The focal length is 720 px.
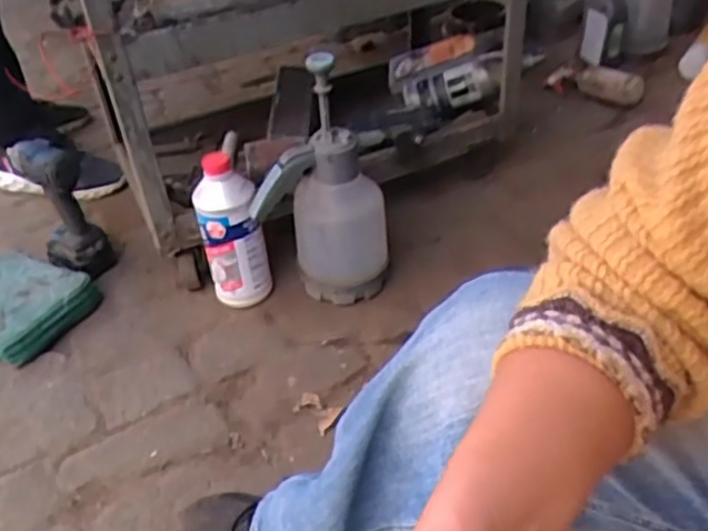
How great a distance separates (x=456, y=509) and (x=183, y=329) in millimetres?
867

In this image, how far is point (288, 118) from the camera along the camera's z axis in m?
1.306

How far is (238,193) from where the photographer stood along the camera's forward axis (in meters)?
1.043

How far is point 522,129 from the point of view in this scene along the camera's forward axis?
154.4cm

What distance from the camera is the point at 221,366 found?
1.038 metres

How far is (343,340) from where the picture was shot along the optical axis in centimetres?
107.4

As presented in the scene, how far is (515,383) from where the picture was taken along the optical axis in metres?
0.343

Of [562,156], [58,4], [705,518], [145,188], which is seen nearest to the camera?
[705,518]

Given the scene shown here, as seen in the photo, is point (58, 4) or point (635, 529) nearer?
point (635, 529)

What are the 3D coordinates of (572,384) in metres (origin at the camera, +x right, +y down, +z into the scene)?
(0.102, 0.056, 0.336)

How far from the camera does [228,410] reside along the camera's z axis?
38.58 inches

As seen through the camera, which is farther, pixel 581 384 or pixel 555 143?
pixel 555 143

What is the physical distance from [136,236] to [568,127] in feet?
3.175

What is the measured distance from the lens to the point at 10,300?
1.078 m

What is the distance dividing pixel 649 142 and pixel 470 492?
0.212 m

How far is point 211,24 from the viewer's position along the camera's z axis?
3.192 feet

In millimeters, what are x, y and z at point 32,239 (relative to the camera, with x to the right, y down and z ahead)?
(-564, -46, 1257)

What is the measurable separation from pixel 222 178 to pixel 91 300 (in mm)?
295

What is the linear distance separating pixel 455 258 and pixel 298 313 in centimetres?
33.6

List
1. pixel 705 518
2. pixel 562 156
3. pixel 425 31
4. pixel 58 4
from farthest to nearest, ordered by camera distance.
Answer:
pixel 425 31
pixel 562 156
pixel 58 4
pixel 705 518

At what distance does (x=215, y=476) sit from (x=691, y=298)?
27.77 inches

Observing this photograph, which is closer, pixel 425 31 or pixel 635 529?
pixel 635 529

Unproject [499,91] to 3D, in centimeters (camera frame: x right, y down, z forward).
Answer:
(28.1, -33.6, 140.1)
